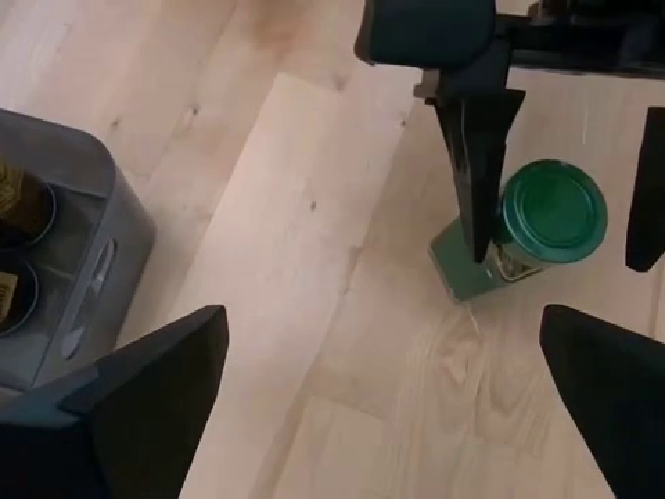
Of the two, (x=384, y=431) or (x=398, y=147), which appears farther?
(x=398, y=147)

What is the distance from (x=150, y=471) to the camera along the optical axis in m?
0.074

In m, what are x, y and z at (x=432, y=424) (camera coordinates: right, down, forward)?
(0.058, 0.101, 0.256)

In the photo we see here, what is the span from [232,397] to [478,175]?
178 mm

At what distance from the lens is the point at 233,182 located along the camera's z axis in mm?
285

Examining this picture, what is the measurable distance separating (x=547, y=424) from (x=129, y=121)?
0.319 metres

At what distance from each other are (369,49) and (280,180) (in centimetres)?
15.1

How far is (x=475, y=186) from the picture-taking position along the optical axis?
0.179 metres

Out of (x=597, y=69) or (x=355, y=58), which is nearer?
(x=597, y=69)

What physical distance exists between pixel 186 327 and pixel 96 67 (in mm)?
280

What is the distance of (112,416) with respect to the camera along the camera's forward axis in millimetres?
64

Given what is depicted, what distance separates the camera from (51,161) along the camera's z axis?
246 millimetres

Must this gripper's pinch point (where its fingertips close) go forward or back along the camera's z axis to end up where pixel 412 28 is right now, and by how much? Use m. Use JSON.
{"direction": "forward", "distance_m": 0.032}

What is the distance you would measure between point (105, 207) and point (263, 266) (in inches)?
3.85

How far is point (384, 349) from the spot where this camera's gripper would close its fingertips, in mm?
161

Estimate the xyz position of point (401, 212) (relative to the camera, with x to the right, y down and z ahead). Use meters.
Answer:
(0.044, -0.023, 0.286)

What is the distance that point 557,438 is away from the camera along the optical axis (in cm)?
25.7

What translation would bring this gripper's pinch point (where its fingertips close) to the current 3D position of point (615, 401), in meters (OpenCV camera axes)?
(0.039, 0.007, -0.030)

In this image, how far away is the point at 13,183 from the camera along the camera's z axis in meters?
0.232

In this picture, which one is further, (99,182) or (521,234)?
(99,182)

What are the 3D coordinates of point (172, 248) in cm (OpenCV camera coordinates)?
(-9.6, 0.0, 27.2)

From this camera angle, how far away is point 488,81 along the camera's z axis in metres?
0.153

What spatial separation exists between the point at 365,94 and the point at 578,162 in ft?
0.502

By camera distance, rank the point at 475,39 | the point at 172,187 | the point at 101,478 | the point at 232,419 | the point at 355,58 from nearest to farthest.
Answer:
the point at 101,478 → the point at 475,39 → the point at 232,419 → the point at 172,187 → the point at 355,58

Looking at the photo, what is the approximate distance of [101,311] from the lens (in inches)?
9.07

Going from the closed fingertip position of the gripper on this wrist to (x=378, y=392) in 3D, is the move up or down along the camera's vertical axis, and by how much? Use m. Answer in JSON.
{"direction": "down", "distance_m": 0.063}

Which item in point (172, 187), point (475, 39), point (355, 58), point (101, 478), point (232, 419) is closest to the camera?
point (101, 478)
